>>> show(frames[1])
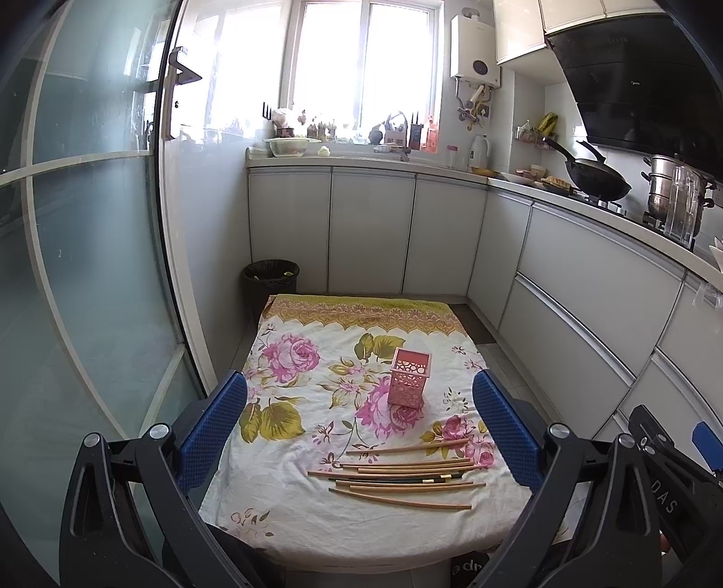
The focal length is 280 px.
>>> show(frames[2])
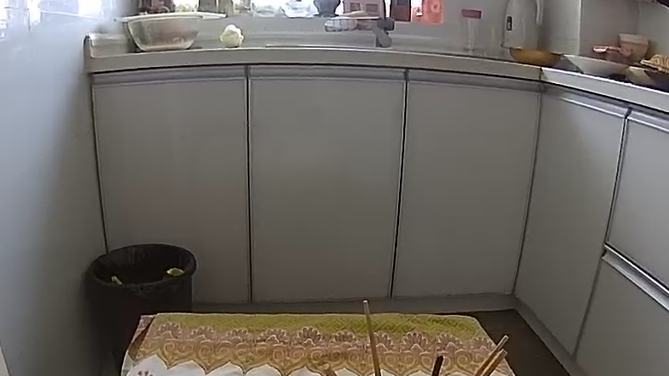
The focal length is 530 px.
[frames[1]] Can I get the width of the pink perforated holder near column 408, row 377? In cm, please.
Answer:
Close to 6.9cm.
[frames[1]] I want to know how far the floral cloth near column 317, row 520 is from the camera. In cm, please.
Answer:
About 31.9cm from the camera.
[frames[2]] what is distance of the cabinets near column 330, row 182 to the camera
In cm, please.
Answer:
About 135.9cm from the camera.
